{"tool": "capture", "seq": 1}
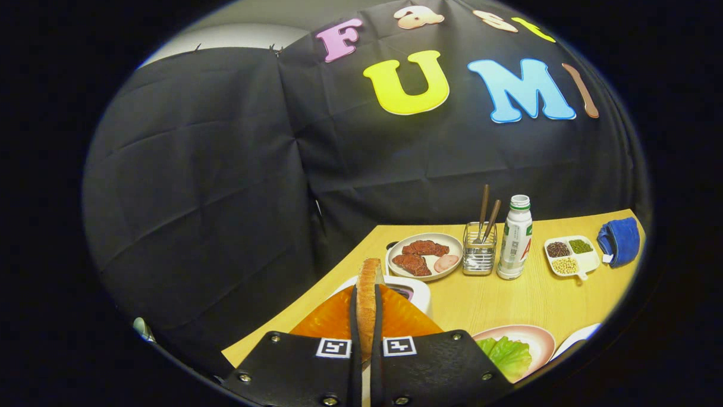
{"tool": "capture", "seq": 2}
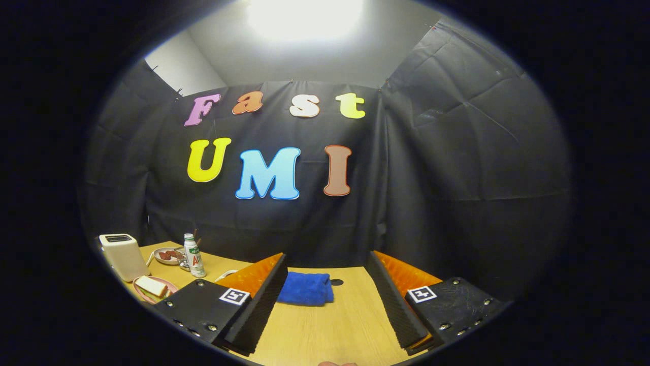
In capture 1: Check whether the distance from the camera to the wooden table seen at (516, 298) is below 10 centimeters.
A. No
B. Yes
A.
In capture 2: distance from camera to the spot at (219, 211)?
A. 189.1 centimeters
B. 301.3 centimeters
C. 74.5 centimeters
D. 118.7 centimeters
C.
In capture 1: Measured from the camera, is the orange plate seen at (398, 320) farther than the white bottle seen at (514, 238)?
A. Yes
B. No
B.
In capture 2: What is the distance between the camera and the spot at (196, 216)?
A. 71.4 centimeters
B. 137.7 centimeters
A.
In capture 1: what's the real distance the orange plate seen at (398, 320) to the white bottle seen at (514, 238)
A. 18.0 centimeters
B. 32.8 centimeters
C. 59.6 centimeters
B.
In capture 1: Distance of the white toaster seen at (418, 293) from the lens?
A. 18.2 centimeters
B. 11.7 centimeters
A.
